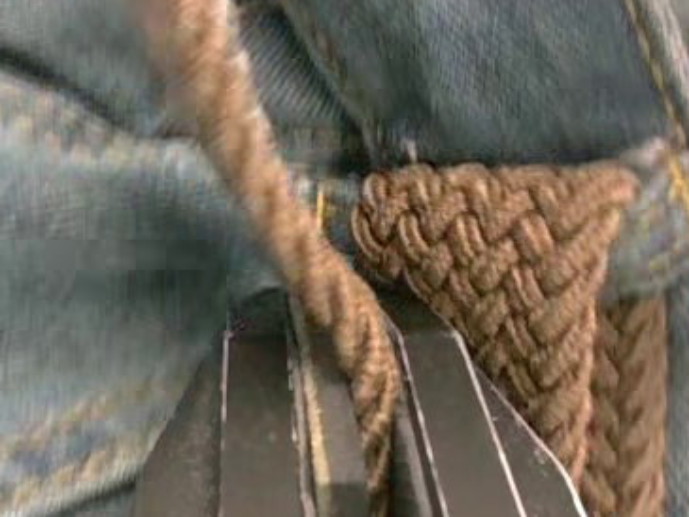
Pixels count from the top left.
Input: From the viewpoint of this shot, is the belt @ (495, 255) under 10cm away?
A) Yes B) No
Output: A
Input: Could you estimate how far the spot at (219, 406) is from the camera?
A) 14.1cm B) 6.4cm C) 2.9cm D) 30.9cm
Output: B
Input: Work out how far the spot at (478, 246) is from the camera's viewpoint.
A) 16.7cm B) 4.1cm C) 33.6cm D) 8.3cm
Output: D
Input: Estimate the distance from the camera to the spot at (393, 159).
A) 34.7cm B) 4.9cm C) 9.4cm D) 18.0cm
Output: C
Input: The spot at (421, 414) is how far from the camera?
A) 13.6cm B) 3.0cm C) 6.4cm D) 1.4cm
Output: C
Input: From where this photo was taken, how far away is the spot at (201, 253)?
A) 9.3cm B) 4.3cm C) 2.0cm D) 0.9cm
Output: A
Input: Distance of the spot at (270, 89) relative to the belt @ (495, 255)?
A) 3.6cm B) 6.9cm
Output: A
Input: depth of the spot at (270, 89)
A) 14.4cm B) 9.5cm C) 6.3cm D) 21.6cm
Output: B
